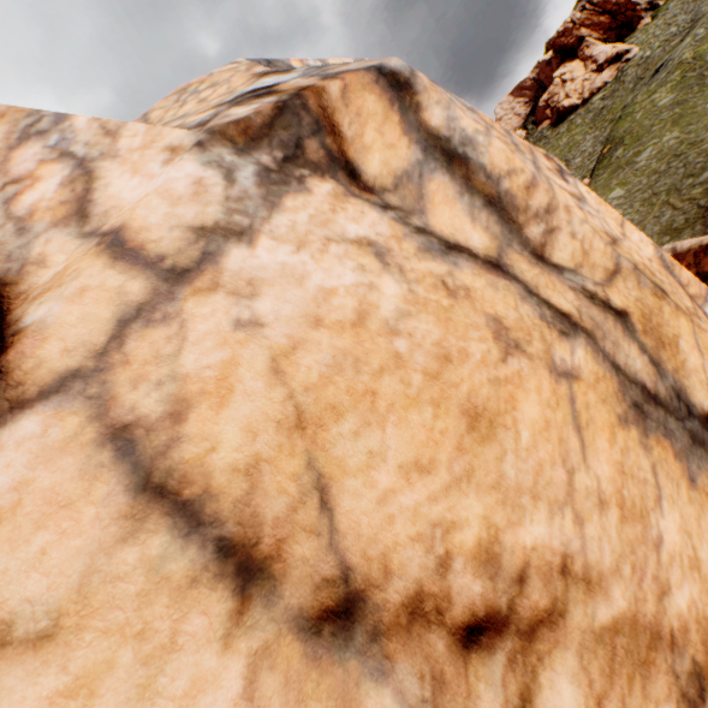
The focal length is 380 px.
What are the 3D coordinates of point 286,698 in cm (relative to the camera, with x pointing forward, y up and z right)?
(190, -171, -33)

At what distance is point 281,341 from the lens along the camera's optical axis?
282 cm

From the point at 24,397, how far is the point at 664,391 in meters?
6.36

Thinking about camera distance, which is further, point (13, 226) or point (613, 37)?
point (613, 37)

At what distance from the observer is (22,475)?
6.51 feet

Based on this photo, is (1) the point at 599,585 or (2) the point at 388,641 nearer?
(2) the point at 388,641

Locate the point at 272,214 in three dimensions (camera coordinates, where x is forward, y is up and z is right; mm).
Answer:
(3520, 1276, -747)

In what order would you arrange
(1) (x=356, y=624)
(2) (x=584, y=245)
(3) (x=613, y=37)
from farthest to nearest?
(3) (x=613, y=37), (2) (x=584, y=245), (1) (x=356, y=624)

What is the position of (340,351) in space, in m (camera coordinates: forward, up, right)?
(2.97, 0.02, -0.10)

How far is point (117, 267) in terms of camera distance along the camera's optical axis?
9.07 feet

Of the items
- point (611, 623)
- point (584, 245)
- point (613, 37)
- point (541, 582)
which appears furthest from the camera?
point (613, 37)

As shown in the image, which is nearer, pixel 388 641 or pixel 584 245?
pixel 388 641

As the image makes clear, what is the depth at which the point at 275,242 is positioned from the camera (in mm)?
3347

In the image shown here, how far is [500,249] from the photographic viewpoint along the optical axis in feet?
15.5

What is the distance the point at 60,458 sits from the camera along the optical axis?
6.76 ft

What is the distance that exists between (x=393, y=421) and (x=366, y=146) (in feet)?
10.8

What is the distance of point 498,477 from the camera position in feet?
10.5

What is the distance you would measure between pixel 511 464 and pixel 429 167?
11.6 feet

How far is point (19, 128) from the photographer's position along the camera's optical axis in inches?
146

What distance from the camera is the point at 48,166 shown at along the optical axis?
3502 mm

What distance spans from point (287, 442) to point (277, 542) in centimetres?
58

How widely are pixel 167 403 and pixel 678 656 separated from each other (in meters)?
4.91

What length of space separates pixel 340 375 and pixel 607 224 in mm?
5986
